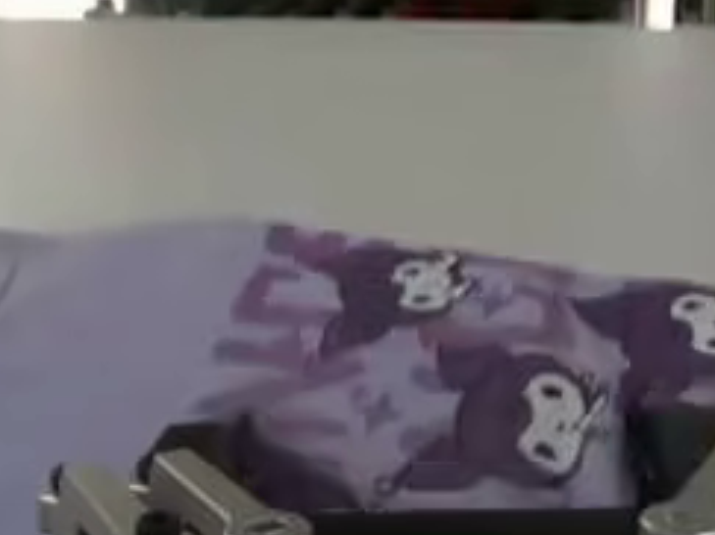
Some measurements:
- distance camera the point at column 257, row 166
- 45.3 centimeters
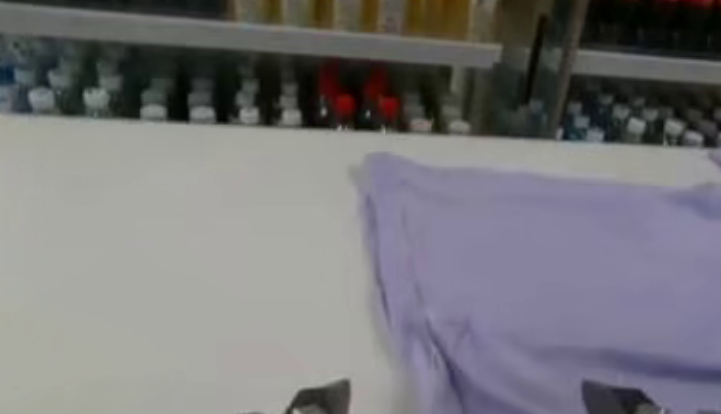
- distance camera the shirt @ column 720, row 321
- 33.8 centimeters
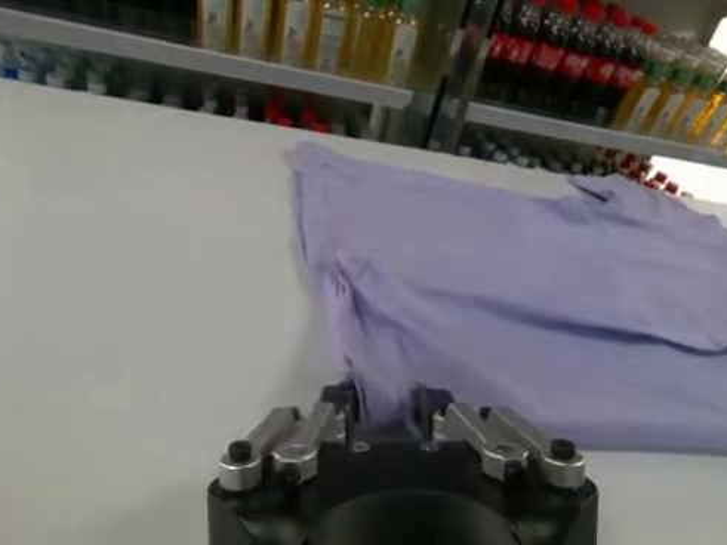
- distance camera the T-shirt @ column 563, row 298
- 34.1 centimeters
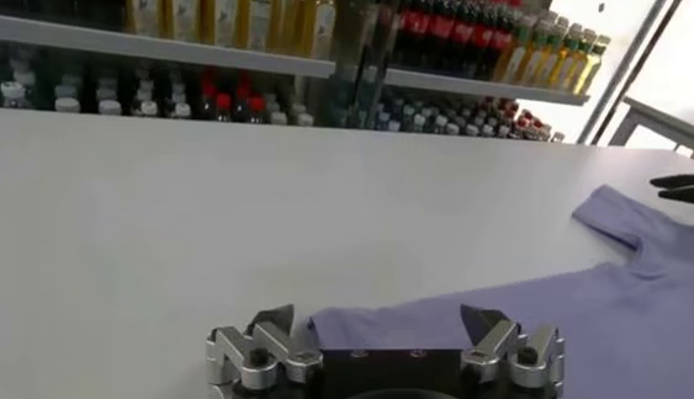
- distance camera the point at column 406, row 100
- 130.0 centimeters
